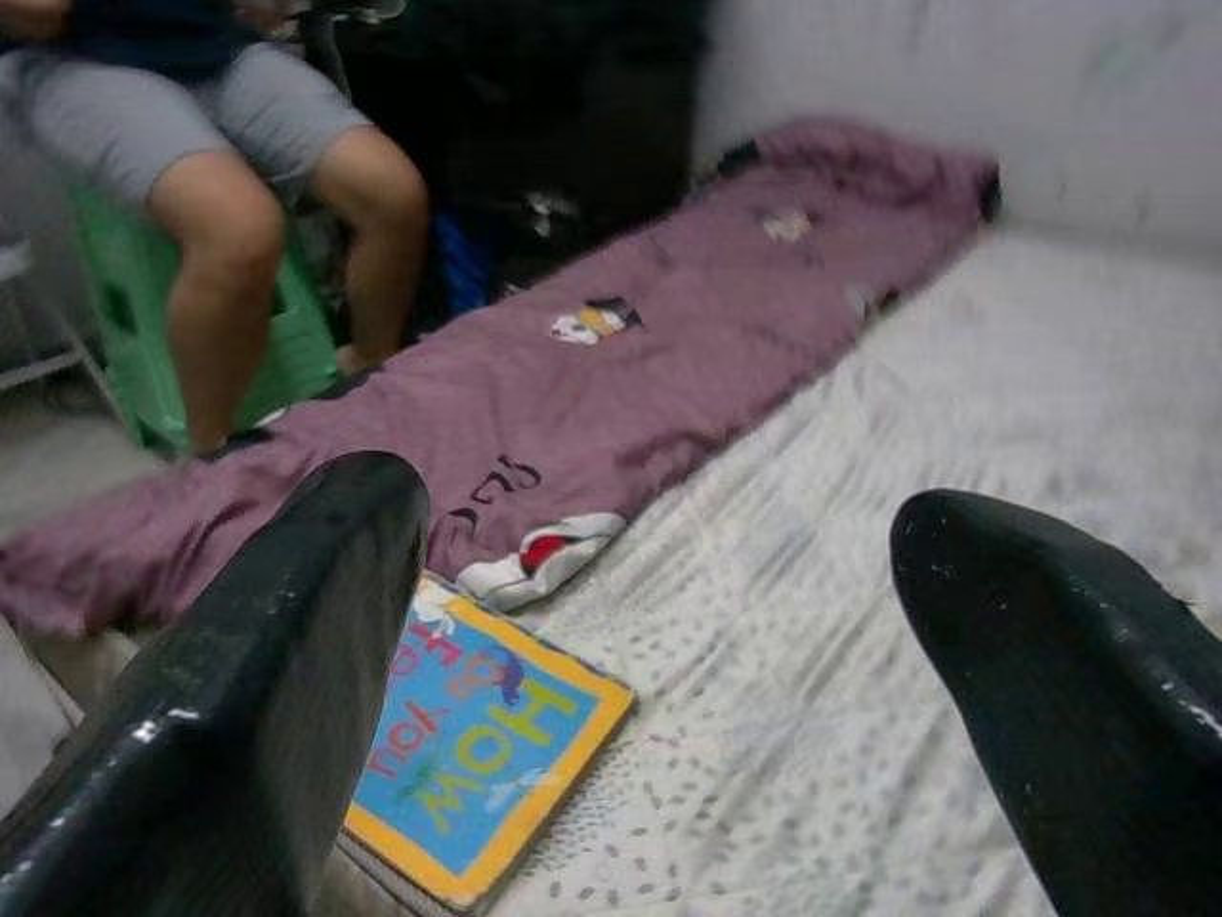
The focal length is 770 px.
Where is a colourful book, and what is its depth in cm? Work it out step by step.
Position in the image: (489, 736)
Endpoints: (396, 874), (530, 636)
Size in pixels = √((530 − 396)² + (874 − 636)²) = 273 px
True size ≈ 17.0 cm
Depth = focal length × true size / size in pixels = 770 × 17.0 / 273 = 47.9 cm
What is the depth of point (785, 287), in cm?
101.9
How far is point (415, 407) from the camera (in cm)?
77.2
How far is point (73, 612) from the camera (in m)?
0.54
